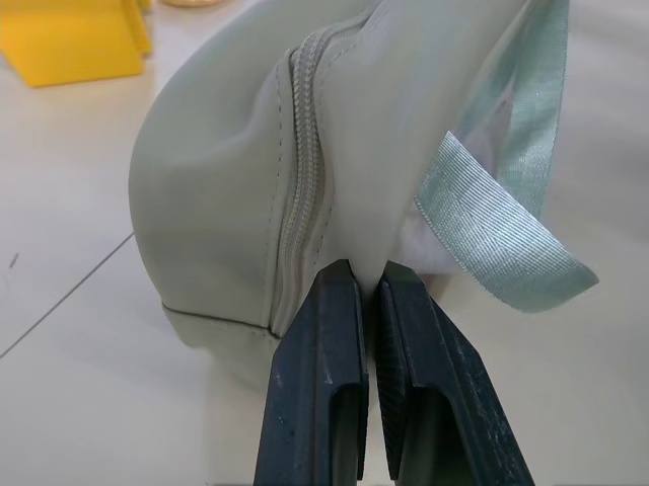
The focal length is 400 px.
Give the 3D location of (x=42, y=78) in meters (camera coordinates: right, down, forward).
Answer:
(-0.253, -0.149, 0.353)

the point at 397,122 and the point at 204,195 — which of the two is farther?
the point at 204,195

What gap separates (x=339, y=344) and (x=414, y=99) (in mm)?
50

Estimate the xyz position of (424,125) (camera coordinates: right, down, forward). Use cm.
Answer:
(2.0, -2.4, 8.0)

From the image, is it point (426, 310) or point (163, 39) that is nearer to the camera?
point (426, 310)

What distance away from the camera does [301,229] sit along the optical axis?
0.10m

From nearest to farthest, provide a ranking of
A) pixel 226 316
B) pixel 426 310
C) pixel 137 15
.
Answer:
1. pixel 426 310
2. pixel 226 316
3. pixel 137 15

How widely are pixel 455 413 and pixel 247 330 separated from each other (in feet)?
0.29

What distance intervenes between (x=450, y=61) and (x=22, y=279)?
0.27 m

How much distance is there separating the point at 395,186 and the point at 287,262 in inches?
1.63

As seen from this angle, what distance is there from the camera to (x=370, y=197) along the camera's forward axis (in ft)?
0.28

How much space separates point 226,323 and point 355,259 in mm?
65

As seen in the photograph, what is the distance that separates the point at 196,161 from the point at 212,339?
0.07 m

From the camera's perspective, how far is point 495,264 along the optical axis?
4.01 inches

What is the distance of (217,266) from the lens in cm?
12.0

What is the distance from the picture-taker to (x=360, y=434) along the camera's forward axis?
0.215ft

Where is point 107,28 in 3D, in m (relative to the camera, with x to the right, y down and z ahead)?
(-0.183, -0.182, 0.333)

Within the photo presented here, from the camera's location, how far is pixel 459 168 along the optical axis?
101mm

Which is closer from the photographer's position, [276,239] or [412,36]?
[412,36]

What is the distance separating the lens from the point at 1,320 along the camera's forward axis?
8.98 inches

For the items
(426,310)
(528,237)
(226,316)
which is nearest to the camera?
(426,310)

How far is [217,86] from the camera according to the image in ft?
0.35

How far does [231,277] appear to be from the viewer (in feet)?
0.40
